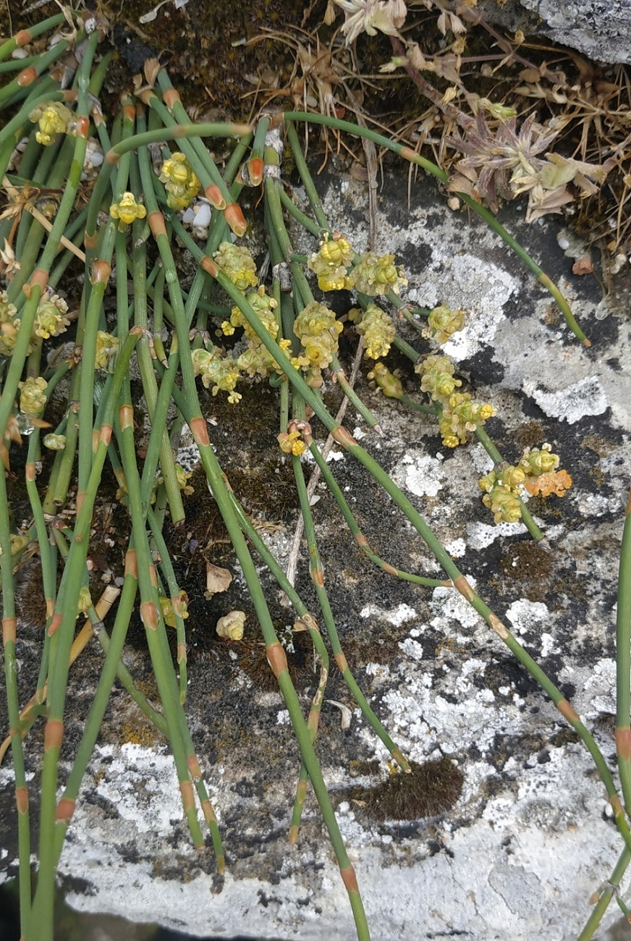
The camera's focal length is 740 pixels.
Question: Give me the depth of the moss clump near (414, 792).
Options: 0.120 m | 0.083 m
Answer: 0.120 m

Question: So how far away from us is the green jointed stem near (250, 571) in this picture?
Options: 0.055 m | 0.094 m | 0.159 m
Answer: 0.094 m

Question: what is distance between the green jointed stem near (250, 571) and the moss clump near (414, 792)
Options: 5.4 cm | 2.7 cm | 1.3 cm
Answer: 5.4 cm

